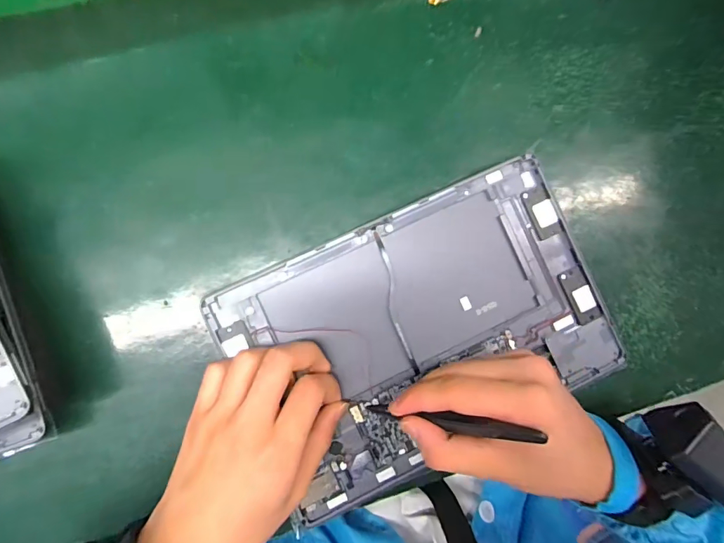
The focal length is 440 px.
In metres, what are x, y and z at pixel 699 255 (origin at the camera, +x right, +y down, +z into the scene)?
(0.264, -0.012, 0.349)

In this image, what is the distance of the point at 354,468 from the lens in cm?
29.4

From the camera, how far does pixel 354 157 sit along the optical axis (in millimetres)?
320

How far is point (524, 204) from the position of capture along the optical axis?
31.8 cm

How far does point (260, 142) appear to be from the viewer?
12.45 inches

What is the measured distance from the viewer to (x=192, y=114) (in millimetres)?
311

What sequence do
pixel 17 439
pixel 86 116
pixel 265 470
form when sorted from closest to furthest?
pixel 265 470, pixel 17 439, pixel 86 116

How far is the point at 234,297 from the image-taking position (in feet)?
0.958

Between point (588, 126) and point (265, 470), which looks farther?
point (588, 126)

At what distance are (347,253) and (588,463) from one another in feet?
0.623

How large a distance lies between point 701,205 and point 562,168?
0.123 m

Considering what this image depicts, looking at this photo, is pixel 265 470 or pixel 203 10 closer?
pixel 265 470

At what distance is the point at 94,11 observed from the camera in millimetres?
301

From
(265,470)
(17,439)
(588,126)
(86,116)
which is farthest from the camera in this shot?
(588,126)

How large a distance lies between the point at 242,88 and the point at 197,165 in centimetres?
6.4

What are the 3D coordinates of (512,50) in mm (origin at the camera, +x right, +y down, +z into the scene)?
(112, -165, 333)

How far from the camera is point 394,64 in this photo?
12.83 inches

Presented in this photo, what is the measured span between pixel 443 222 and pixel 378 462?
6.73 inches

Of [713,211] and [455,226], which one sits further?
[713,211]

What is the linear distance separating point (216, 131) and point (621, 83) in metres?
0.311

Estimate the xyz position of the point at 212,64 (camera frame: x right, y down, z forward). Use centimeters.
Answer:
(-10.6, -14.6, 31.3)

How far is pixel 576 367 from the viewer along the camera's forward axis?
0.314m

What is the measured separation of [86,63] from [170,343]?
20.1 cm
